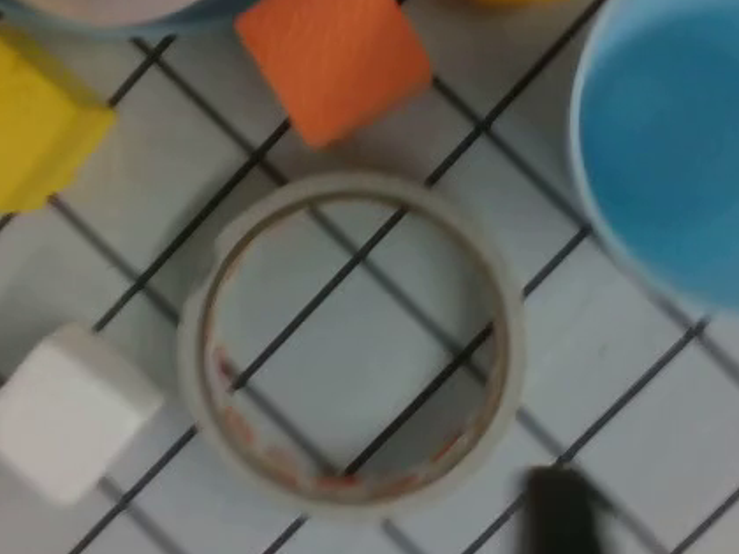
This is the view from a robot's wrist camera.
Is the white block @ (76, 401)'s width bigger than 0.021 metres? Yes
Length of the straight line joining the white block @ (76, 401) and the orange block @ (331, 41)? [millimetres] 117 millimetres
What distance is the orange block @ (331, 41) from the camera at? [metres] 0.271 metres
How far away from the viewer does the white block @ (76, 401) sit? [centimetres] 28.6 centimetres
